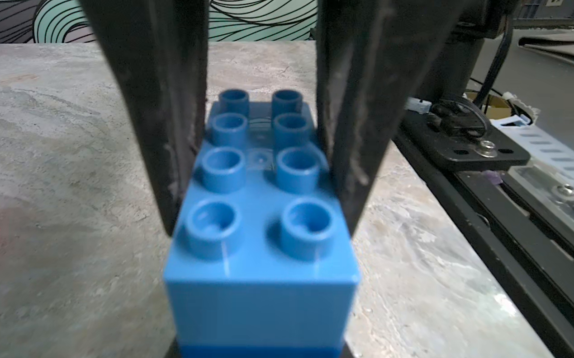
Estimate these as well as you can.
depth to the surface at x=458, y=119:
0.256 meters
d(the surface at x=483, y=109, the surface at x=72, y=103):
0.393 meters
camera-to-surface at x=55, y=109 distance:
0.263 meters
